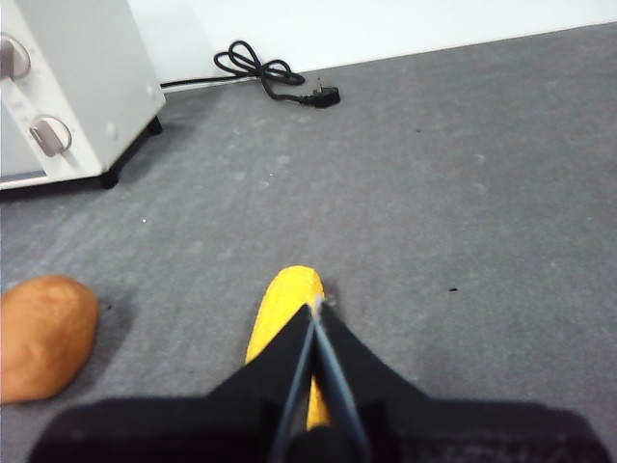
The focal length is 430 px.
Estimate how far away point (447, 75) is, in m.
0.594
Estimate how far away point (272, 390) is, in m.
0.081
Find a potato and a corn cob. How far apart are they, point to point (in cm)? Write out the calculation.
Potato: pixel (43, 337), depth ≈ 24.7 cm
Corn cob: pixel (283, 309), depth ≈ 23.7 cm
Difference in the image plane ≈ 13.8 cm
Depth difference = 24.7 − 23.7 = 1.0 cm
Distance = √(difference in the image plane² + depth difference²) = √(13.8² + 1.0²) = 13.8 cm
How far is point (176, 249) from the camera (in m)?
0.373
